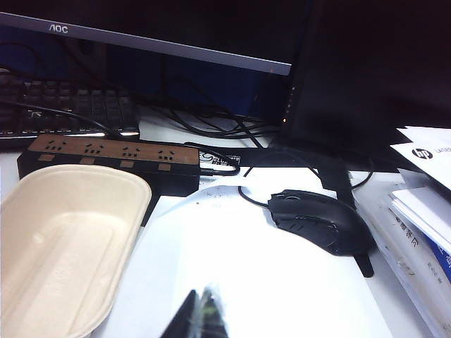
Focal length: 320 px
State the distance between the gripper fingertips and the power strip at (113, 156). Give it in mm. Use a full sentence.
From the fingertips, the distance to the power strip at (113, 156) comes to 309 mm.

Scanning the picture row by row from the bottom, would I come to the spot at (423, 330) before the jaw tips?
Yes.

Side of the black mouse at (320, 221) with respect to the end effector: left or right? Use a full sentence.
With the gripper as reference, the black mouse at (320, 221) sits to the right.

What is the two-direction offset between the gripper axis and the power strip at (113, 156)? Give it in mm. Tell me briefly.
Go 131 mm to the left and 102 mm down.

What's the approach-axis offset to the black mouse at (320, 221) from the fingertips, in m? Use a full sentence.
The approach depth from the fingertips to the black mouse at (320, 221) is about 0.203 m.

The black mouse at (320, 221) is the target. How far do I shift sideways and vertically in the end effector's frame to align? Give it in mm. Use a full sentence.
The gripper should go 103 mm to the right and 147 mm down.

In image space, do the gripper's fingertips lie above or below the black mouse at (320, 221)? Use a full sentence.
In the picture, the gripper's fingertips are below the black mouse at (320, 221).

